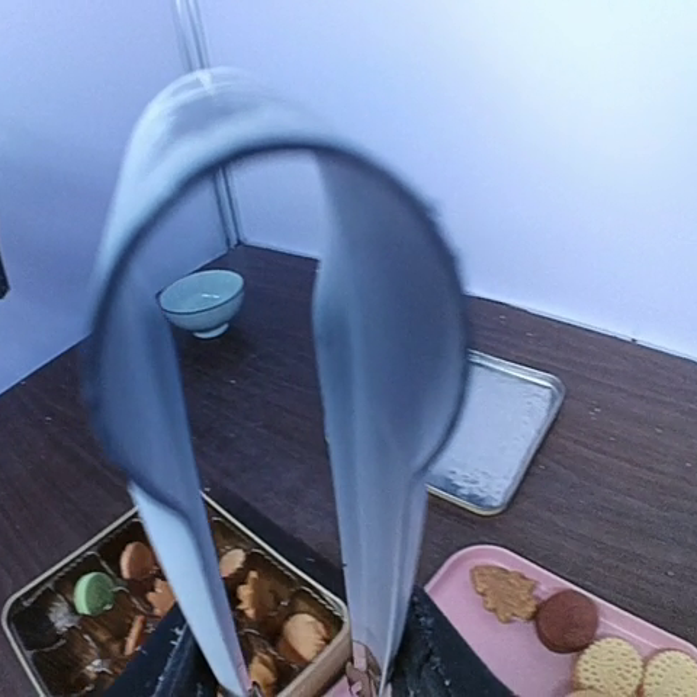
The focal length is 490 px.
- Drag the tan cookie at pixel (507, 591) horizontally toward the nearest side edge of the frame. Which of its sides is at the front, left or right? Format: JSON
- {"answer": "right"}
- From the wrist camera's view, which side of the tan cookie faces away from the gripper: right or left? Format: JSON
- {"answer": "right"}
